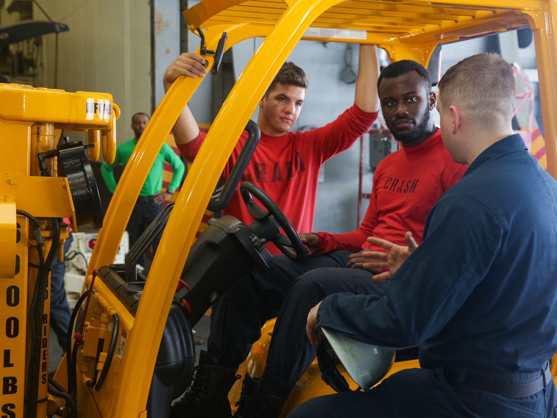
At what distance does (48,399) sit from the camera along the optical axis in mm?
2123

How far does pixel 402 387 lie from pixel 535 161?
0.76 metres

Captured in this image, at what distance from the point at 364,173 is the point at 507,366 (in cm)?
627

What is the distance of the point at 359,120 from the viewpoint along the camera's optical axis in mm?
3198

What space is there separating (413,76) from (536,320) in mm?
1340

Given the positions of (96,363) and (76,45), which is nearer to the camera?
(96,363)

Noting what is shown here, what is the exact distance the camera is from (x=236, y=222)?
241 cm

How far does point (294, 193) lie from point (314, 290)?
99 centimetres

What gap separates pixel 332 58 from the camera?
24.8 ft

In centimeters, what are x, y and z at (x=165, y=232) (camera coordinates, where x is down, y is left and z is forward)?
(7, 34, 184)

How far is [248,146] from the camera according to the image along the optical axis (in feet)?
6.71

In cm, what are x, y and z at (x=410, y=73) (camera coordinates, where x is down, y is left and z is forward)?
(-59, -57, 265)

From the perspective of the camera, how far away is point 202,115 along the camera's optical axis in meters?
7.33

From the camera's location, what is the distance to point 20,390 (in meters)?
1.94

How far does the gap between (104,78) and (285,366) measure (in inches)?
338

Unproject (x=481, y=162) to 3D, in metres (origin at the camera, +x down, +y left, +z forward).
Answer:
(-0.13, -0.57, 1.73)

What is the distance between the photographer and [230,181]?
6.67ft

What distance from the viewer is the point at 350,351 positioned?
1756mm

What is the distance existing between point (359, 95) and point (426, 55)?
0.39 metres

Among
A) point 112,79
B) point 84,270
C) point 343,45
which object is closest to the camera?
point 84,270

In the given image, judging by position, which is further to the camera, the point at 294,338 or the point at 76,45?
the point at 76,45

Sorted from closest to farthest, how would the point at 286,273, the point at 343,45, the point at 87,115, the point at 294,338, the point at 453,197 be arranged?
the point at 453,197, the point at 87,115, the point at 294,338, the point at 286,273, the point at 343,45

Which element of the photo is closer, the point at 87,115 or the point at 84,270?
the point at 87,115
